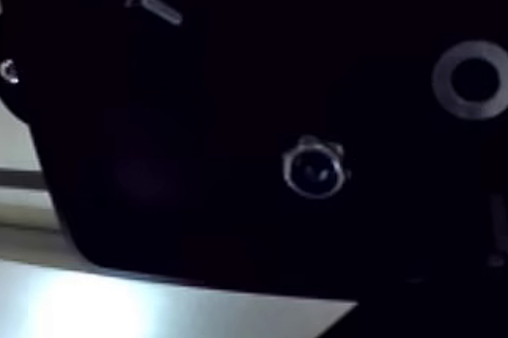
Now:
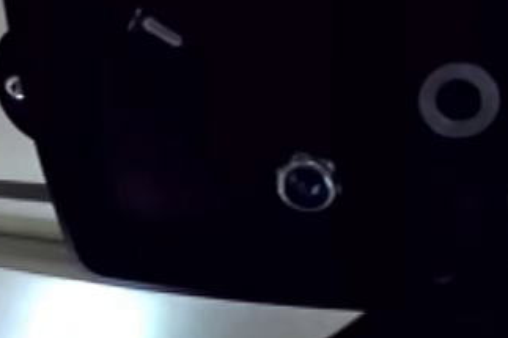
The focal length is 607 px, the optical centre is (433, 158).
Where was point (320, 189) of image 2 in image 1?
[328, 174]
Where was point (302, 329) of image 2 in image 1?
[312, 318]
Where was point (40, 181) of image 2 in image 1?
[36, 169]
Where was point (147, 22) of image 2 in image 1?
[145, 0]
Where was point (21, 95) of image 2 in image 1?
[15, 79]
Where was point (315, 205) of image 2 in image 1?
[322, 191]
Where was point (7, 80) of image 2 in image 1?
[1, 64]
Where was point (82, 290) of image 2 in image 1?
[83, 281]
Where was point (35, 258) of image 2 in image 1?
[33, 249]
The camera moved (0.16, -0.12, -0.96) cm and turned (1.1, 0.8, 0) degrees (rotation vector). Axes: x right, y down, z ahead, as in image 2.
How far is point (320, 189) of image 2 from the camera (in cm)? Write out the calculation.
In image 1: (328, 174)
Lens distortion: small
Without the rotation = (328, 174) rotated by (-1.1, -0.8, 0) degrees = (319, 186)
Disparity in y = 186 − 189 = -3 px, too small to triangulate
Estimated depth ≈ 18.2 cm
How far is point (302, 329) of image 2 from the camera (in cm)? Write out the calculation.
In image 1: (312, 318)
Lens distortion: too large to triangulate
Estimated depth ≈ 21.7 cm
